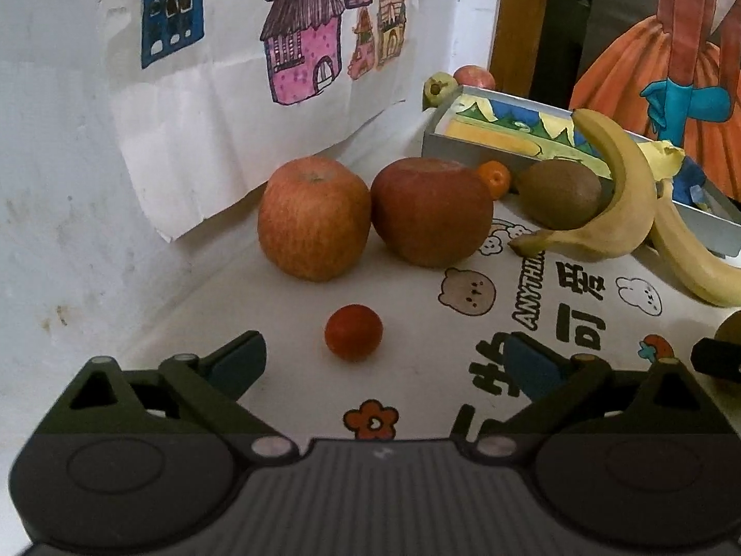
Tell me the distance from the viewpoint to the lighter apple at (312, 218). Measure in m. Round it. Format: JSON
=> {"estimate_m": 0.18}
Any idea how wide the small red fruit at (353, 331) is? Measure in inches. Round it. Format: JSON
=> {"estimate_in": 1}
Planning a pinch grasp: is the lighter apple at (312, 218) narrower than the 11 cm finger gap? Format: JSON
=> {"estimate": true}
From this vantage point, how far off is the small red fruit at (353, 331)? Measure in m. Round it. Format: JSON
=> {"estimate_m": 0.16}
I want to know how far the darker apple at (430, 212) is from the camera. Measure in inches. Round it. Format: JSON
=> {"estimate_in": 8}
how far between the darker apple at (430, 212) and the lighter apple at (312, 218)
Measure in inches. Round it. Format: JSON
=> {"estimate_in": 2}
